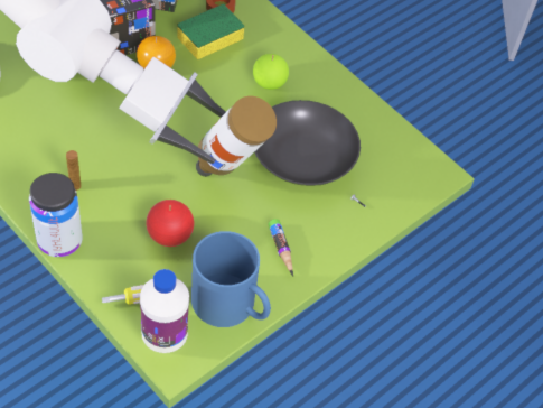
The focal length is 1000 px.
Comparing how far the bottle seen at (236, 136) and the bowl seen at (310, 144) are from the camera, the nearer is the bottle.
The cylinder seen at (73, 168) appears at a camera distance of 1.52 m.
Relative to the camera, the surface at (53, 241) sits at a depth of 1.45 m.
Along the camera's viewing axis, the mug seen at (226, 268) is 1.48 m out.
In this photo, of the surface at (159, 297) and the surface at (340, 151), the more distant one is the surface at (340, 151).
In this image, the depth of the surface at (96, 224) is roughly 1.53 m.
